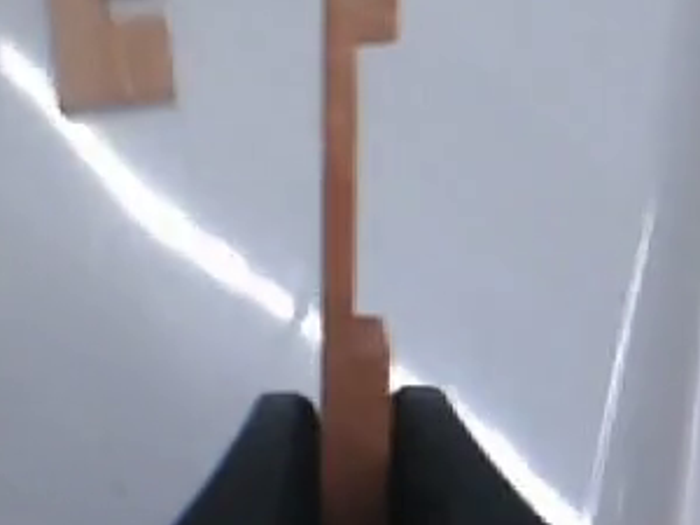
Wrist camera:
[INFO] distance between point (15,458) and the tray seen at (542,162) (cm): 12.7
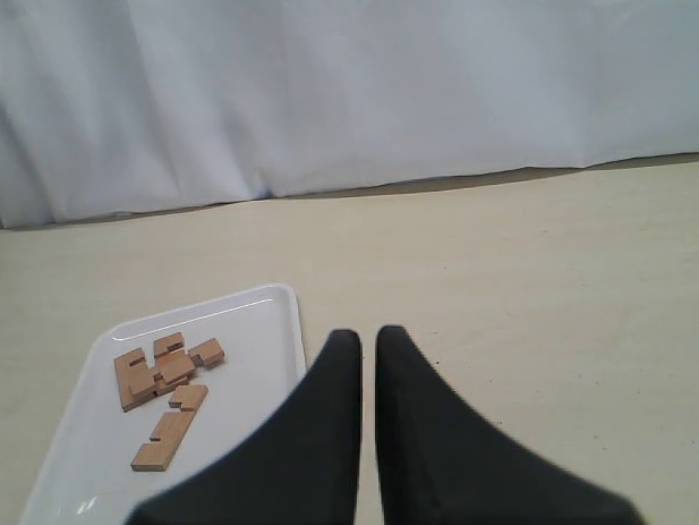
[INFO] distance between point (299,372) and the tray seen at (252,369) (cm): 4.8
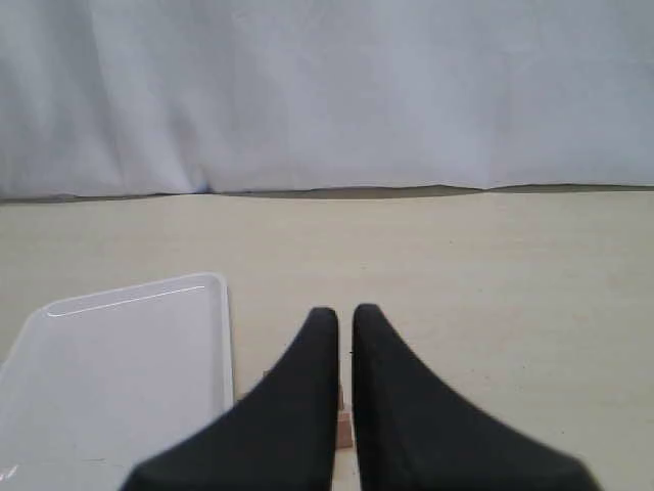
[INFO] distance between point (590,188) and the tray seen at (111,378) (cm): 58.6
